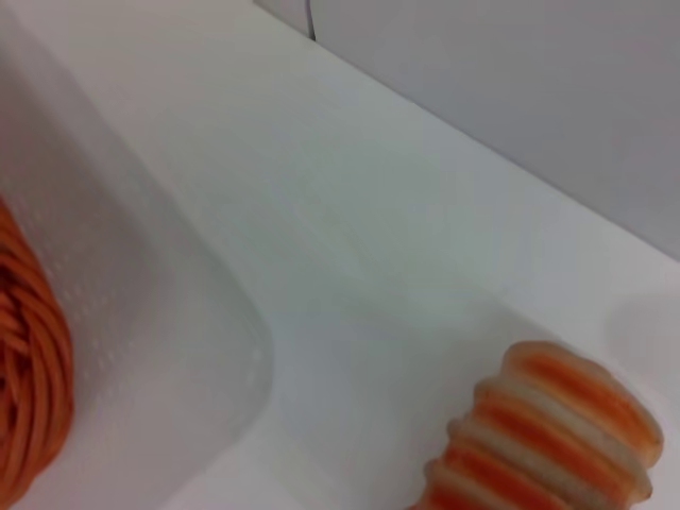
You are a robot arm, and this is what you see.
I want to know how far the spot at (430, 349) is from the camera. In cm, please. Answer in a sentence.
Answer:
The estimated depth of the spot at (430, 349) from the camera is 24.2 cm.
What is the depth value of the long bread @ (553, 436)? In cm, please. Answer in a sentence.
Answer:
The long bread @ (553, 436) appears at a camera distance of 18.5 cm.
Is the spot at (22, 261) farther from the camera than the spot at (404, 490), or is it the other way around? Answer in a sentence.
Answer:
Of the spot at (22, 261) and the spot at (404, 490), the camera is farther from the spot at (404, 490).
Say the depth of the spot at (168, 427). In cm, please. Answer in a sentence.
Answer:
The depth of the spot at (168, 427) is 23.7 cm.
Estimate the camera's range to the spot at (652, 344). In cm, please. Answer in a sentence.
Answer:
The spot at (652, 344) lies at roughly 23.7 cm from the camera.
